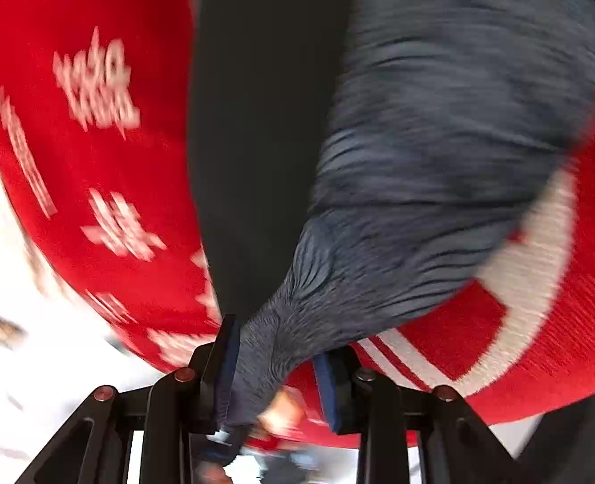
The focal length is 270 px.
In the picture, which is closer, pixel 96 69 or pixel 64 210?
pixel 96 69

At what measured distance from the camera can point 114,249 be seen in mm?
582

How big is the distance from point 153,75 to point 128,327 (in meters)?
0.959

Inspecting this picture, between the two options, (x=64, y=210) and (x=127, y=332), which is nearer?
(x=64, y=210)

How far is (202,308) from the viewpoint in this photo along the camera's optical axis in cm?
84.5

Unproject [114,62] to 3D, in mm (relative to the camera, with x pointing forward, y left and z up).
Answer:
(271, 259, 272)

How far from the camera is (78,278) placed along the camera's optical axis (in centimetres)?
63.6

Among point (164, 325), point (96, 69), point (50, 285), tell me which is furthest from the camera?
point (164, 325)

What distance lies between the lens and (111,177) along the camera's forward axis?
440 millimetres

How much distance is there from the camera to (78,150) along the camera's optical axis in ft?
1.238

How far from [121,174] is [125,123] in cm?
11.6

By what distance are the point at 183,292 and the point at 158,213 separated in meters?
0.318

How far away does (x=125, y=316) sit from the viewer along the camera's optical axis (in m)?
0.841

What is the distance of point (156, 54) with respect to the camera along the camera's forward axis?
29.1 cm

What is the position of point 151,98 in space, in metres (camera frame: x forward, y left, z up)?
(0.342, 0.220, 0.228)

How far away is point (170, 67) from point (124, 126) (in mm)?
132

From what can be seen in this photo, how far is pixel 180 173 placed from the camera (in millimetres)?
468
